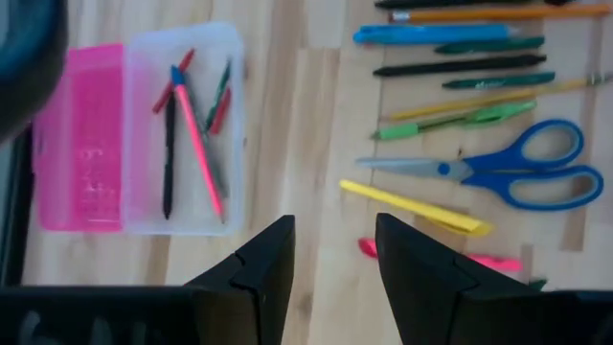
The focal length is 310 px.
The forward distance from the fingertips along the tool axis to the yellow marker at (456,221) is 6 inches.
Measured from the fingertips, the blue scissors at (494,171) are 9 inches away.
The pink pencil at (177,76) lies roughly 12 inches from the fingertips.
